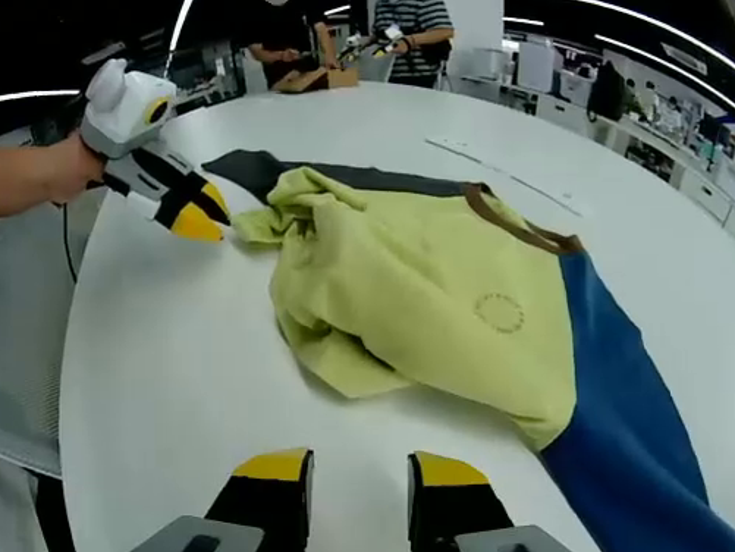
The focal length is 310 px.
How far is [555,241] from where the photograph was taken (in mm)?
254

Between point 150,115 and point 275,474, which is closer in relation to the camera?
point 275,474

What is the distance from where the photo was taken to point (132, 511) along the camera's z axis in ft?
0.311

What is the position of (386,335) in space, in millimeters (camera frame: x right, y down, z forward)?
(9, 28, 147)

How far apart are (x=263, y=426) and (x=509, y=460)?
127mm

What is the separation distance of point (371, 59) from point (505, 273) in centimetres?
156.9

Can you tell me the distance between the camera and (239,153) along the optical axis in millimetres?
492

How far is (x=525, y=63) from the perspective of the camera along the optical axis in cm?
174.9

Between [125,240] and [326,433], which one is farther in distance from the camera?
[125,240]

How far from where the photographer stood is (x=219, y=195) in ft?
0.895

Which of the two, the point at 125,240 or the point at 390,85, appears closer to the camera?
the point at 125,240

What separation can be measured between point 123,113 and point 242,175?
0.245m

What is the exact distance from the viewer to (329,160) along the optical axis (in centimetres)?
42.3

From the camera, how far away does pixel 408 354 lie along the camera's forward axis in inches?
5.71

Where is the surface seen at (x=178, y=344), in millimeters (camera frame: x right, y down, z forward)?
(-130, 45, 181)

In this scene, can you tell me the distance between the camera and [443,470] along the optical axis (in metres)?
0.082

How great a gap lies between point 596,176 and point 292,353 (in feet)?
1.845
